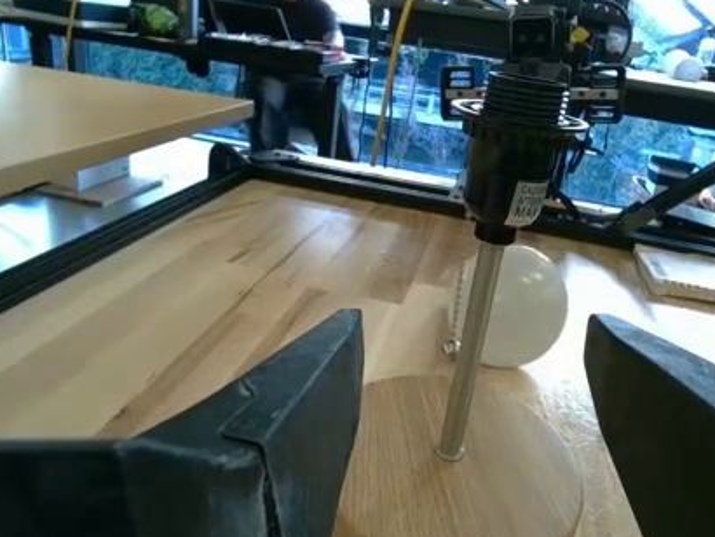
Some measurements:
distance camera the thin metal post at [489, 257]
Answer: The thin metal post at [489, 257] sits about 25.4 cm away.
Sideways, where's the thin metal post at [489, 257] compared to the fingertips?
Answer: I'd say 2.4 cm right.
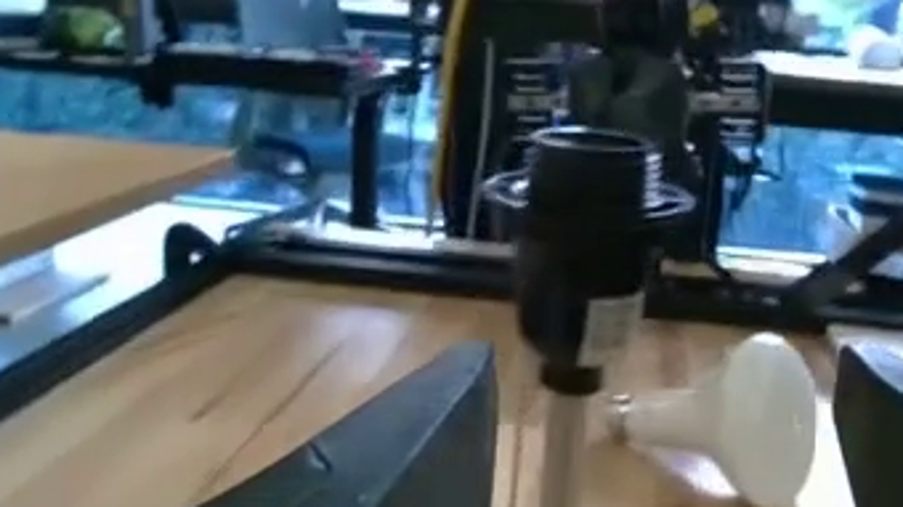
distance camera the lightbulb
Answer: The lightbulb sits about 45.7 cm away.
Sideways, where's the lightbulb compared to the fingertips?
Answer: I'd say 8.0 cm right.
